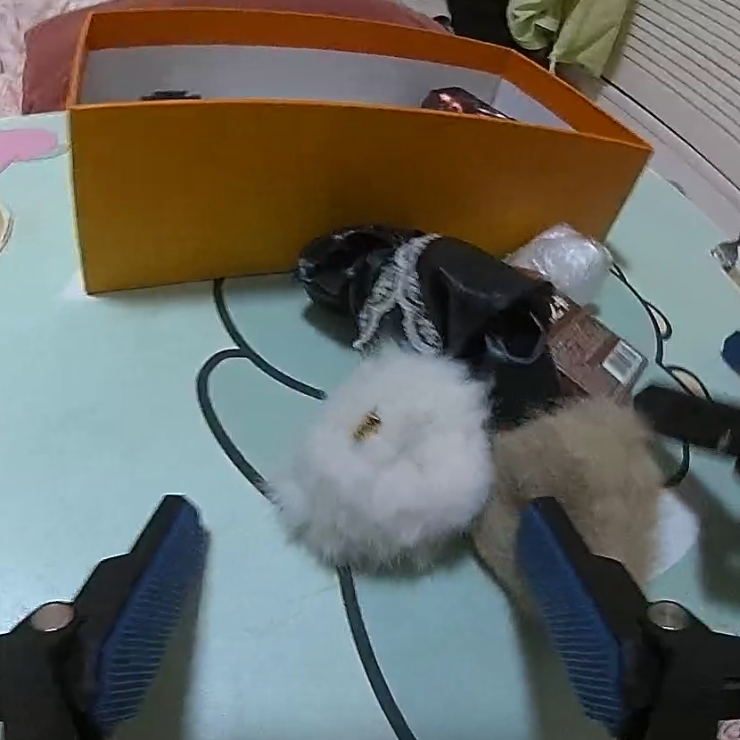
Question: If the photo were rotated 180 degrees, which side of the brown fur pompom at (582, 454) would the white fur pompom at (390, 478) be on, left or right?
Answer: Right.

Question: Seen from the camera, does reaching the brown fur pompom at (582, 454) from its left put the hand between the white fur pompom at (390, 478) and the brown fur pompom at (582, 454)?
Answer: Yes.

